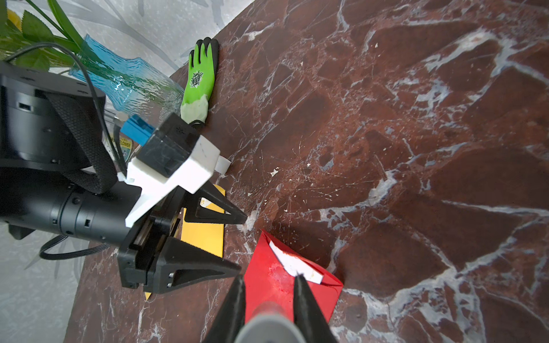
<question>How far off is the spot at pixel (154, 60) from whoever took this picture in centimeters?</question>
<answer>59.1</answer>
<question>the camera and the spot at pixel (106, 88) more than 32 centimeters apart?</question>
<answer>yes</answer>
<question>I want to know how far the spot at pixel (106, 88) is from the spot at pixel (290, 133). [centimeters]</question>
<answer>41.0</answer>
